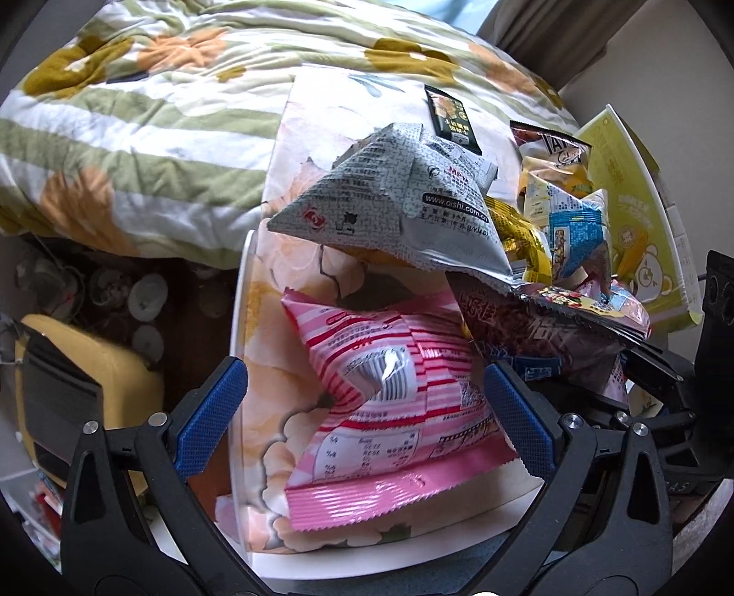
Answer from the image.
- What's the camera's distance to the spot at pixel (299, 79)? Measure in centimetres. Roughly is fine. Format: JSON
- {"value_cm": 22}
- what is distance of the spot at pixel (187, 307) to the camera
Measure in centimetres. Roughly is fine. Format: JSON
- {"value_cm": 73}
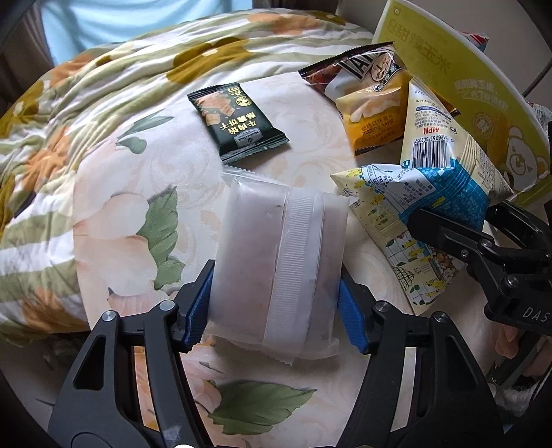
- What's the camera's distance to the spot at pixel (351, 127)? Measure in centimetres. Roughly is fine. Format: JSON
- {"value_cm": 16}
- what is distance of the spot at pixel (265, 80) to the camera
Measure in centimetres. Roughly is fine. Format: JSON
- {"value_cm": 20}
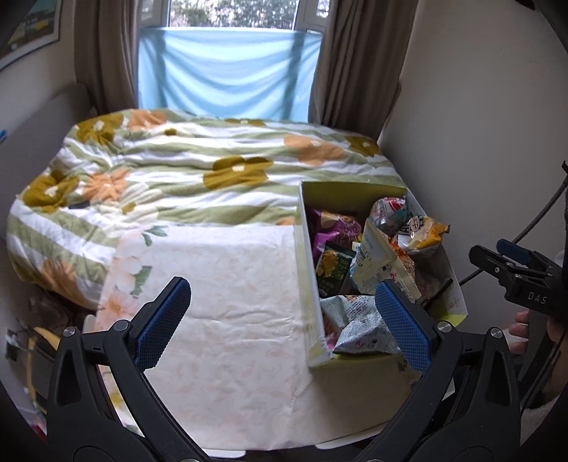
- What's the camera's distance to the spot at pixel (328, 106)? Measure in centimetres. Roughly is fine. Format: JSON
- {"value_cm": 130}
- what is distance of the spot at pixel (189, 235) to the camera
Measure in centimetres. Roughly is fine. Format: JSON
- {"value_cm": 43}
